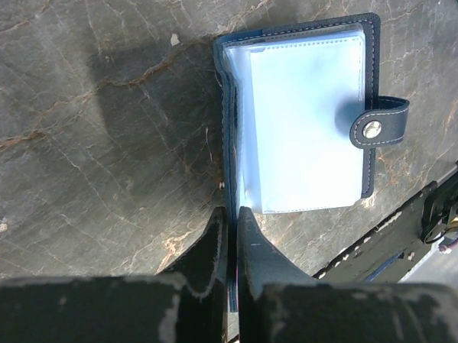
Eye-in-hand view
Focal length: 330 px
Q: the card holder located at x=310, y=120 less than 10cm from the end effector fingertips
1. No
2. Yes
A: 2.
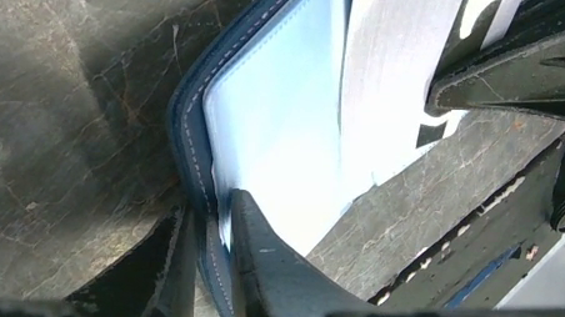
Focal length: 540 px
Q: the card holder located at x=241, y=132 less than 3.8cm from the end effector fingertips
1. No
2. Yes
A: 2.
